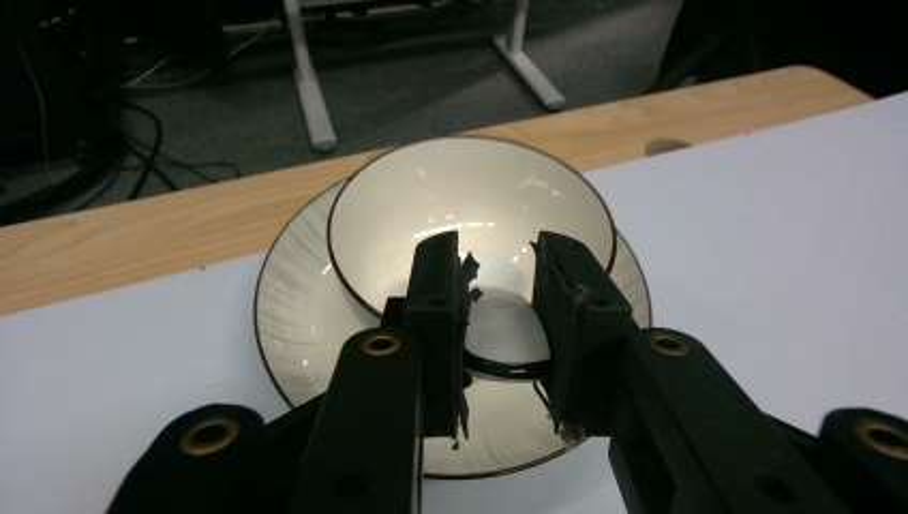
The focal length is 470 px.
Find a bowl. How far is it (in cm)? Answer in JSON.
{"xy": [478, 187], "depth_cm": 22.8}
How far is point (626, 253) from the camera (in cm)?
23.0
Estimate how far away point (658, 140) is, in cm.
38.4
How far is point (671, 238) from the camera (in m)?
0.28
